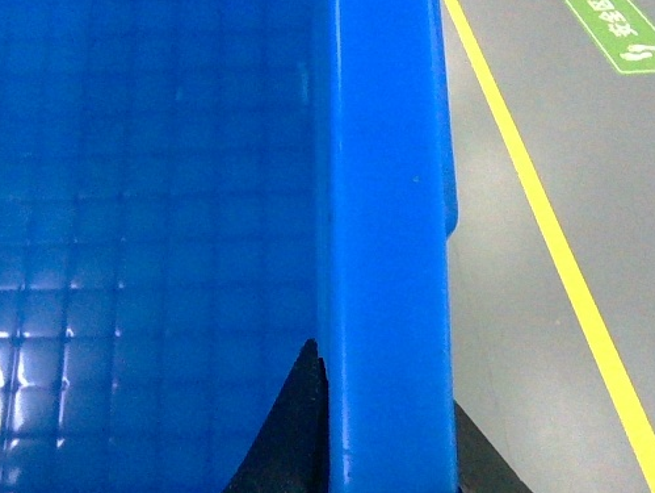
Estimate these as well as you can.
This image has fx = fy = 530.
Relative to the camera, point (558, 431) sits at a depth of 1135 millimetres.
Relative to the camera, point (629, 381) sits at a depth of 1195 millimetres.
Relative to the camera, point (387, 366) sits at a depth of 70 millimetres.
